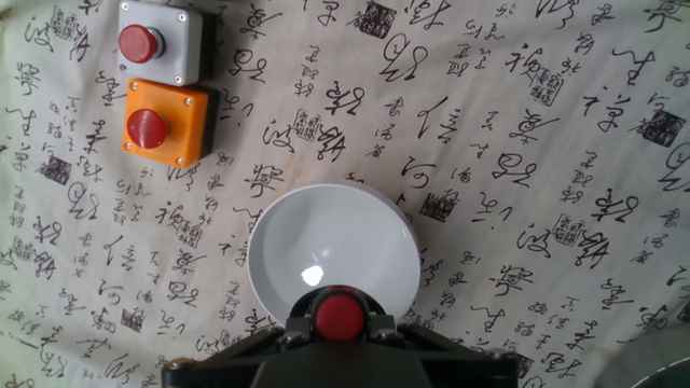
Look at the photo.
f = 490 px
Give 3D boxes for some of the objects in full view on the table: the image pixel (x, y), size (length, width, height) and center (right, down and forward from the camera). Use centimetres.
1. orange emergency stop button: [165, 124], [8.2, 7.9, 7.9], [-18.7, -7.9, 52.5] cm

